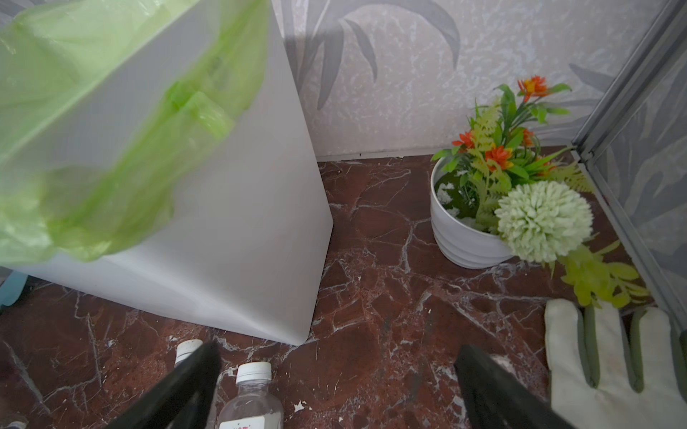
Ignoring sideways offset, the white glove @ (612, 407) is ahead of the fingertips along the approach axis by 6.3 centimeters.
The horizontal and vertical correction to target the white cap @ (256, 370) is 8.9 centimeters left and 19.1 centimeters down.
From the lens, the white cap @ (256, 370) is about 28.4 centimeters away.
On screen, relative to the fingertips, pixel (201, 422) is lower.
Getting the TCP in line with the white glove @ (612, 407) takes 26.4 centimeters right and 16.5 centimeters down.
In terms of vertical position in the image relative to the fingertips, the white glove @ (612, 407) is further down.
